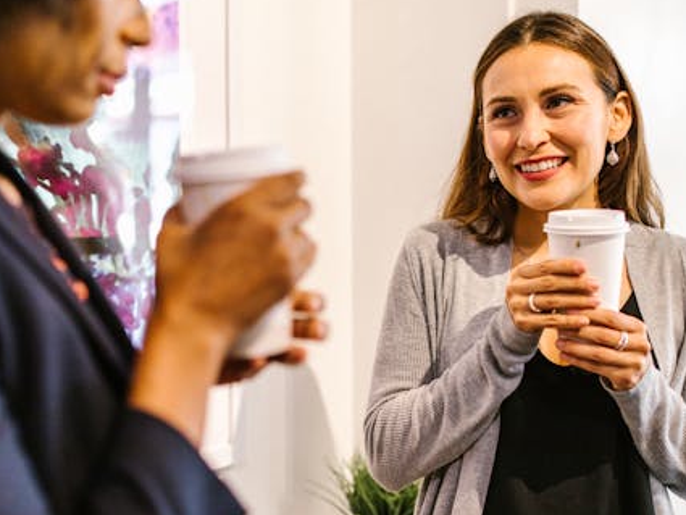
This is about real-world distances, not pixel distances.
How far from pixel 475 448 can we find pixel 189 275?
87 cm

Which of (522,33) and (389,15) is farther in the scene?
(389,15)

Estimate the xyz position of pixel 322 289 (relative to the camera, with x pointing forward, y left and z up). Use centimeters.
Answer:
(226, 5, -8)

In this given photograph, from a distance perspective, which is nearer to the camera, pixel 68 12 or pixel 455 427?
pixel 68 12

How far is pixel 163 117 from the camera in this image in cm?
190

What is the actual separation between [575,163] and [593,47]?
0.20 metres

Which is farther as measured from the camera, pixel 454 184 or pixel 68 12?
pixel 454 184

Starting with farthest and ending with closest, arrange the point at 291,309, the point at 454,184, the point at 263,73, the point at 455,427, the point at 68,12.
the point at 263,73 > the point at 454,184 > the point at 455,427 > the point at 291,309 > the point at 68,12

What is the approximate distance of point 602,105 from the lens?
144 cm

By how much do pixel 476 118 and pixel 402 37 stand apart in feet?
2.48

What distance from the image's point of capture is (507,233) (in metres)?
1.50

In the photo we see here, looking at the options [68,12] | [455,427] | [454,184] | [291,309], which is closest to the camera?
[68,12]

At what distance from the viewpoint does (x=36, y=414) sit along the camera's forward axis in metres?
0.52

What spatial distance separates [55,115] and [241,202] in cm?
12

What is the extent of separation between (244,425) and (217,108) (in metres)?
0.73

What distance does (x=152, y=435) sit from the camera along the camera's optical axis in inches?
20.2

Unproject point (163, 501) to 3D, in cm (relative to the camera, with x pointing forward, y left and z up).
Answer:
(51, 10, -14)

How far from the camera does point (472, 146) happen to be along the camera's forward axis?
156cm

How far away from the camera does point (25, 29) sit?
50cm

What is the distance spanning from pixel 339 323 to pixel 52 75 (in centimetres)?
185

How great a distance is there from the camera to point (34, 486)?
487 mm

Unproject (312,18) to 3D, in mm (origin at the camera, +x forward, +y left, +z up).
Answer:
(2239, 76, 591)

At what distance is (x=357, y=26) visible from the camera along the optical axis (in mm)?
2323
